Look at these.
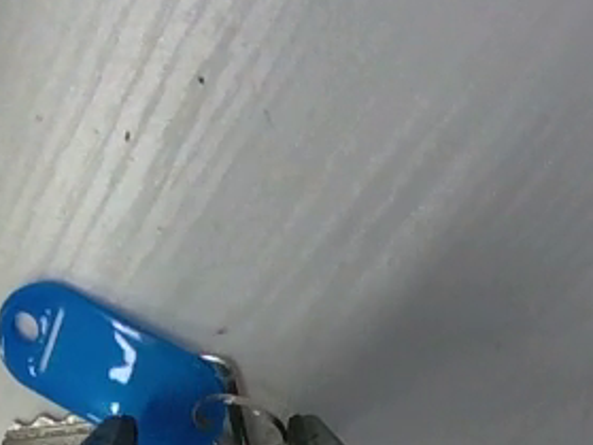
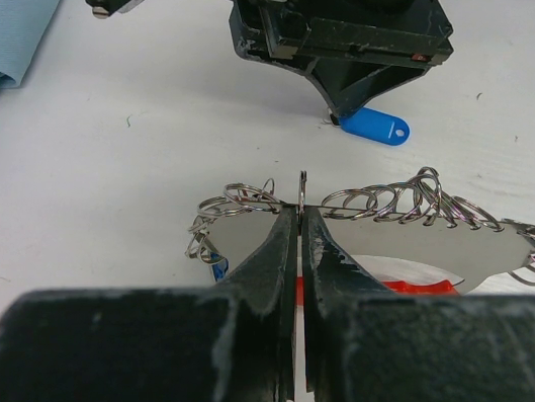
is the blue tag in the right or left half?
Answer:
Right
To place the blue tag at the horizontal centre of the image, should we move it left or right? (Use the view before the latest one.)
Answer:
Right
